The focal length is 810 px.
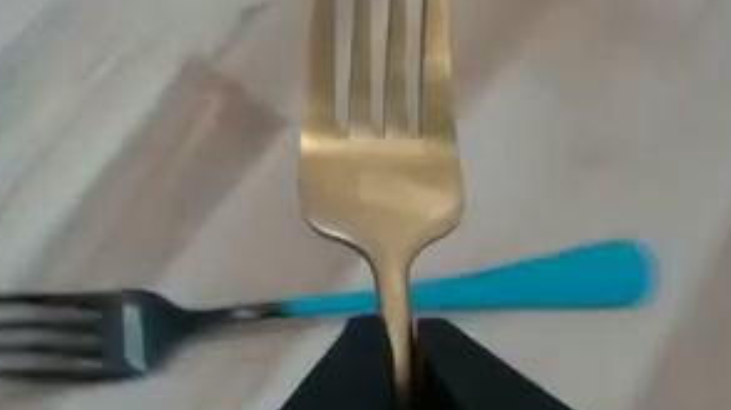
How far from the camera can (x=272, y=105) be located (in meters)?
0.257

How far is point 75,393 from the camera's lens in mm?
217

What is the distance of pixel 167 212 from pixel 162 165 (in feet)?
0.051

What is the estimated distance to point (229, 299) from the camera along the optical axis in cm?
23.3

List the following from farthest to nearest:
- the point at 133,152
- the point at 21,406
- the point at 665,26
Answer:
the point at 665,26
the point at 133,152
the point at 21,406

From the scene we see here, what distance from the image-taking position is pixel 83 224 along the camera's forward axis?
0.235 m

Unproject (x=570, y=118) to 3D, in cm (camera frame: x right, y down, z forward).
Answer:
(6.7, -2.9, 26.9)

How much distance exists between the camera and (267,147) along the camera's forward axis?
25.2 cm

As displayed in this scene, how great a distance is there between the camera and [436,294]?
0.785ft

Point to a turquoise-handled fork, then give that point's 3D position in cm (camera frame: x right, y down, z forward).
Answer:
(272, 304), at (-2.7, 2.9, 23.3)

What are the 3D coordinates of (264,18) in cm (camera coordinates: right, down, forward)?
(-3.4, -6.2, 26.9)

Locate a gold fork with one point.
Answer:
[379, 135]

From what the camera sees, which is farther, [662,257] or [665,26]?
[665,26]

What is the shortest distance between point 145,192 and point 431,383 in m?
0.173

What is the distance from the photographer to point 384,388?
0.083 metres

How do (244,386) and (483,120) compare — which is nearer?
(244,386)

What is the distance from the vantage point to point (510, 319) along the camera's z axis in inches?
9.48

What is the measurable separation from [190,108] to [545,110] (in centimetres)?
11.6

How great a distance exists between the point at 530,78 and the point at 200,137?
4.38 inches
